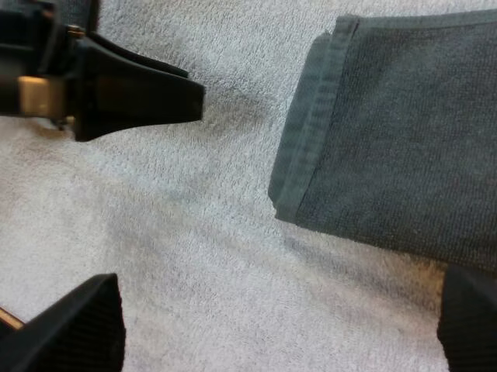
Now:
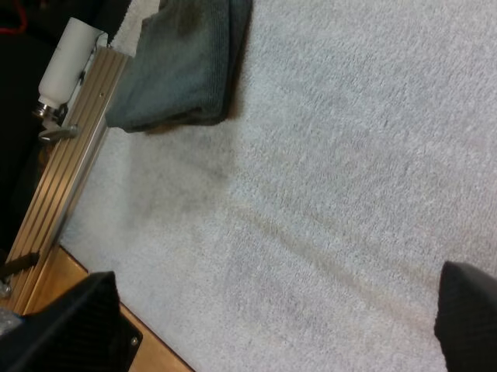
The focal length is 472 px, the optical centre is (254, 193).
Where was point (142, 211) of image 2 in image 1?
[4, 201]
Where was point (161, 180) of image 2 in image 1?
[22, 165]
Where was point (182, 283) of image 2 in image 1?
[58, 272]
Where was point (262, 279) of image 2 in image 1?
[142, 254]
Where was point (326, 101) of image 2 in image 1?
[189, 64]
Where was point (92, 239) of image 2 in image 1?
out of view
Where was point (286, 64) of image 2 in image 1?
[144, 28]
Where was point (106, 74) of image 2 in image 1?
out of view
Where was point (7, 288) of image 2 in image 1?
out of view
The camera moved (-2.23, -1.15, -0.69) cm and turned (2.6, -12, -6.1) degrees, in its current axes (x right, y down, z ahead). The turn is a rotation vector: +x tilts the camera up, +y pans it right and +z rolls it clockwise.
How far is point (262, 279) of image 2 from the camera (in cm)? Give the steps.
Match in image 1: (142, 254)
Lens distortion: small
Without the rotation = (142, 254) rotated by (-2.6, 12, 6.1) degrees = (236, 267)
Parallax in x = 236 − 262 = -26 px
Pixels from centre = 236 − 254 = -18 px
Depth = (focal length × move right − pixels from centre × move ahead) / parallax = (472 × (-2.23) − (-18) × (-0.69)) / (-26) = (-1052.56 − 12.42) / (-26) = -1064.98 / (-26) = 41.0 cm
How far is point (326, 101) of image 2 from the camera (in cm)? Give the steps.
Match in image 1: (189, 64)
Lens distortion: small
Without the rotation = (189, 64) rotated by (-2.6, 12, 6.1) degrees = (301, 86)
Parallax in x = 301 − 326 = -25 px
Pixels from centre = 301 − 254 = 47 px
Depth = (focal length × move right − pixels from centre × move ahead) / parallax = (472 × (-2.23) − 47 × (-0.69)) / (-25) = (-1052.56 − (-32.43)) / (-25) = -1020.13 / (-25) = 40.8 cm
